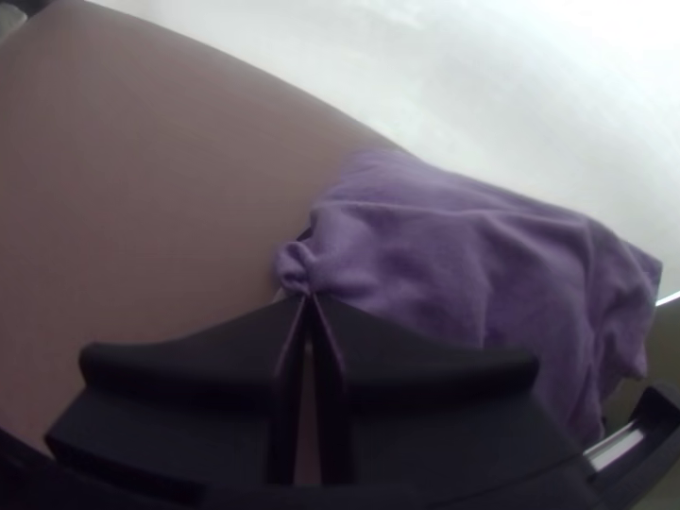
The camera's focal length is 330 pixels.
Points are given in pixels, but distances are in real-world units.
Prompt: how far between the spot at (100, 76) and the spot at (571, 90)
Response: I'd say 63.3cm.

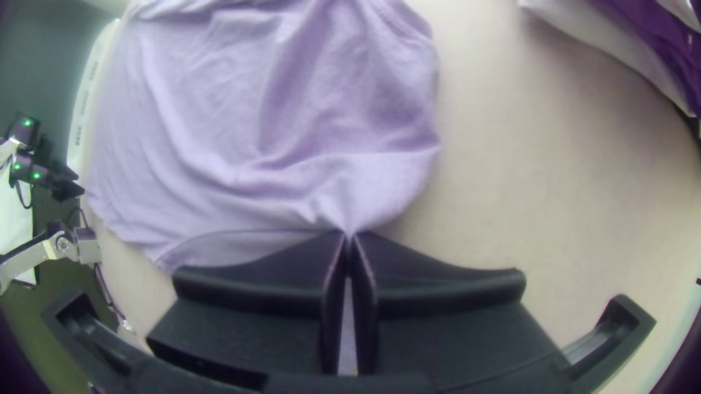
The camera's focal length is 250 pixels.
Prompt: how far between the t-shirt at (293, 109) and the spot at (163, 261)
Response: I'd say 20.0cm.

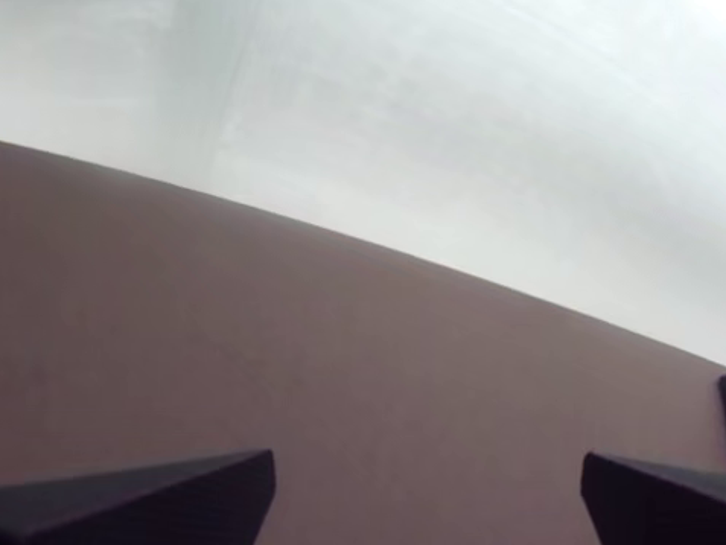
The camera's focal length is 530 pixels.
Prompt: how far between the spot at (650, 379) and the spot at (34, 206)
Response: I'd say 61.6cm.

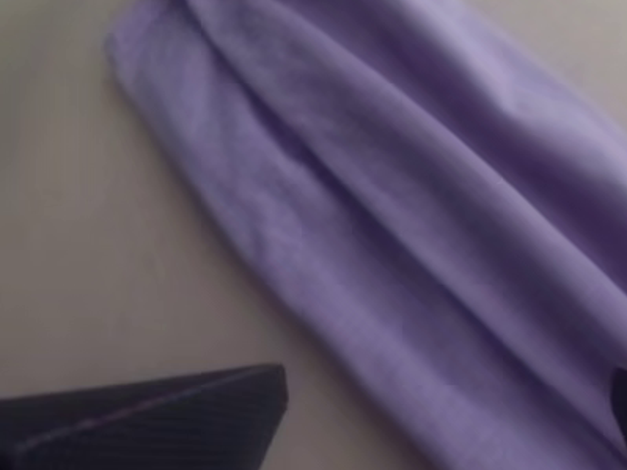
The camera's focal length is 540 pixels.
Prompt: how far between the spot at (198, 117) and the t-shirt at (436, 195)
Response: I'd say 13.6cm.

